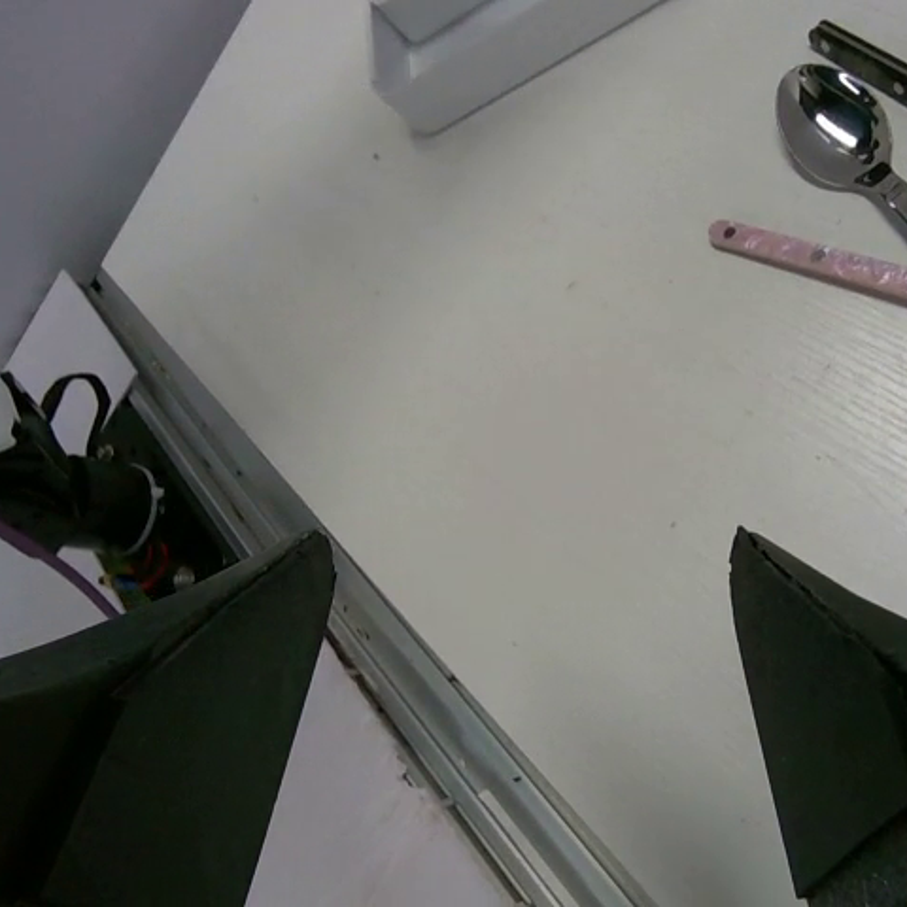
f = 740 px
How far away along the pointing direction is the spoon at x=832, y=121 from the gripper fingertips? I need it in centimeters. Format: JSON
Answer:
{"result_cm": 24.3}
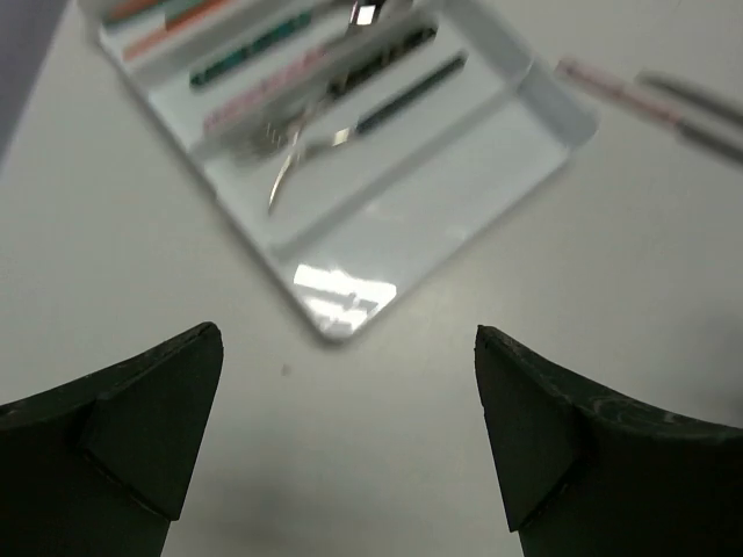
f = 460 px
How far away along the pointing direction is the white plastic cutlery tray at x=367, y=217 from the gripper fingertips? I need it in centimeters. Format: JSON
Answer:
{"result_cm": 18.6}
